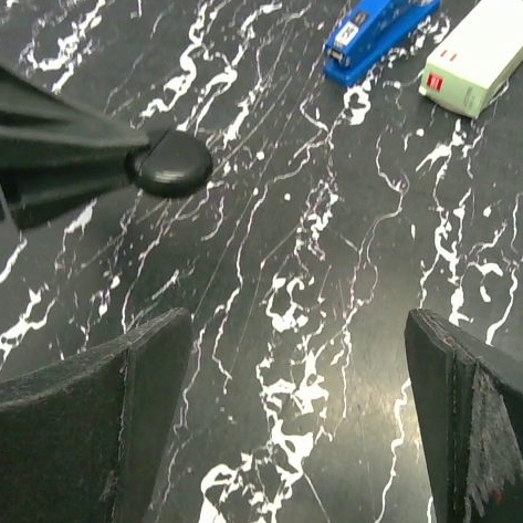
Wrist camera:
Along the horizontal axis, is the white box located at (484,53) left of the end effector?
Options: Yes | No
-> No
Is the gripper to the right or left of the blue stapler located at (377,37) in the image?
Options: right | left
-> left
